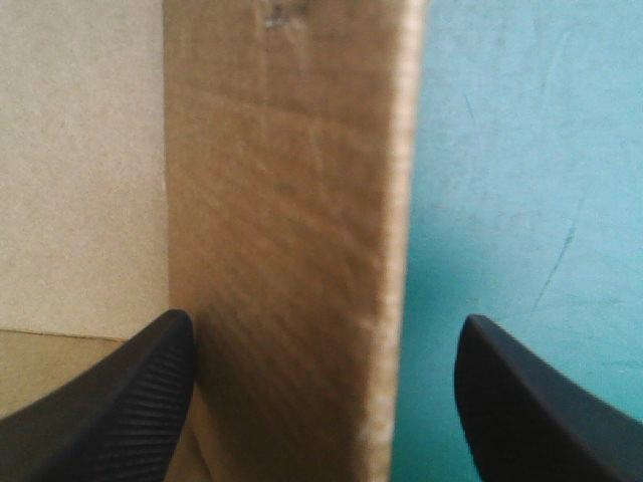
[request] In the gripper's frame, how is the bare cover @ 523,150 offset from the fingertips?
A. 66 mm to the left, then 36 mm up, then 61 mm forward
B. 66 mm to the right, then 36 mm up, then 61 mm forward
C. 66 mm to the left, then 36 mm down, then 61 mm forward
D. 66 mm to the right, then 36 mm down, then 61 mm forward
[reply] B
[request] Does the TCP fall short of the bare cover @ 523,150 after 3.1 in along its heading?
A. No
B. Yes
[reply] A
